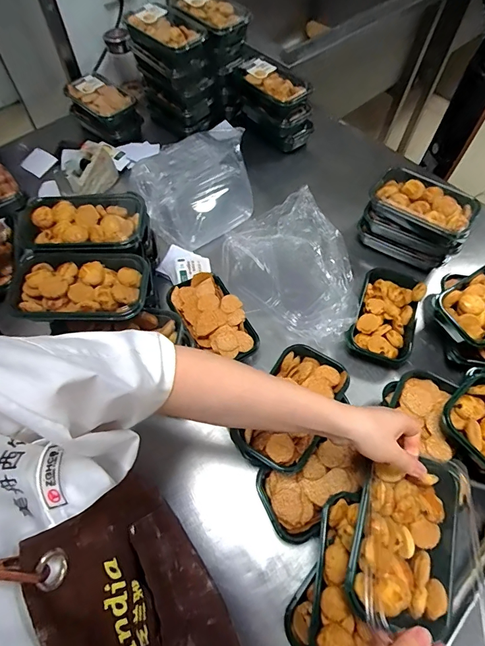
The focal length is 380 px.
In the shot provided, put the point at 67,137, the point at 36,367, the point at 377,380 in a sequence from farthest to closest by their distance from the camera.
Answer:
the point at 67,137, the point at 377,380, the point at 36,367

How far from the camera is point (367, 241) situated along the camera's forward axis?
84.0 cm

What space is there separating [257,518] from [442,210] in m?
0.625

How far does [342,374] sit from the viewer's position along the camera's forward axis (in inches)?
23.62

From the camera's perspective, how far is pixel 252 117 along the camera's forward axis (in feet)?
3.294

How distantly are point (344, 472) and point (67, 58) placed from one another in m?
1.322

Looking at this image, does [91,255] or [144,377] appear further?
[91,255]

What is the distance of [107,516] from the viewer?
283 mm

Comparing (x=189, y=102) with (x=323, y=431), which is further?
(x=189, y=102)

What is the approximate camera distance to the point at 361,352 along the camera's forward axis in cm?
70.4

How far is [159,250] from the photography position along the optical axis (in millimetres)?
856

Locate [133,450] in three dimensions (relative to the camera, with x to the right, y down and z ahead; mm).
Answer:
(-107, 126, 379)

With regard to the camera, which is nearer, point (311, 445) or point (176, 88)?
point (311, 445)

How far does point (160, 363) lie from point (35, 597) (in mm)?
199

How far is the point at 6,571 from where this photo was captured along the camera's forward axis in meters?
0.207

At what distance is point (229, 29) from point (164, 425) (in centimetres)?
82.0

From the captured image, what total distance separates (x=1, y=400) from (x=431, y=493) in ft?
1.600

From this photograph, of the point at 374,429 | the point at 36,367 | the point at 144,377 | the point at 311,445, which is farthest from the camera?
the point at 311,445

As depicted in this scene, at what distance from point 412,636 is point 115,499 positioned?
0.294 m

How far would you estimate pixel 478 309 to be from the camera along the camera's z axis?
0.657 m

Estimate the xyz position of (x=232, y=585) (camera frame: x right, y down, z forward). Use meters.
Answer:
(-0.014, 0.368, 0.539)

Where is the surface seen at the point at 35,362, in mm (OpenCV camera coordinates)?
(-143, 27, 266)

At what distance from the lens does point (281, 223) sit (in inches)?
33.35
